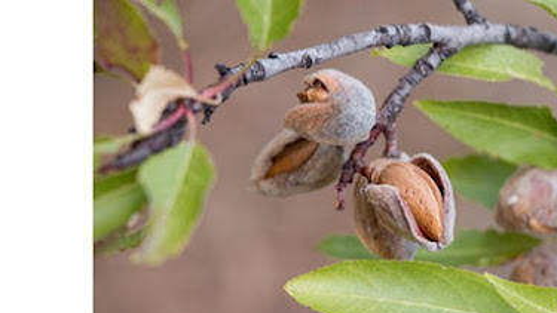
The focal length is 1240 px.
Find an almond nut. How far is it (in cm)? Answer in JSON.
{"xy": [416, 196], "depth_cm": 39.1}
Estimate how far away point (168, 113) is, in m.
0.37
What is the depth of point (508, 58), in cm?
46.6
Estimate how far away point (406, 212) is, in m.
0.38
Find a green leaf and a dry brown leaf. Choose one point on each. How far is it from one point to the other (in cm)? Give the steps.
Green leaf: pixel (410, 303), depth ≈ 42.7 cm
Dry brown leaf: pixel (159, 97), depth ≈ 35.9 cm
Gap in the image plane ≈ 10.0 cm
Depth gap = 42.7 - 35.9 = 6.8 cm
Straight-line distance = √(gap in the image plane² + depth gap²) = √(10.0² + 6.8²) = 12.1 cm
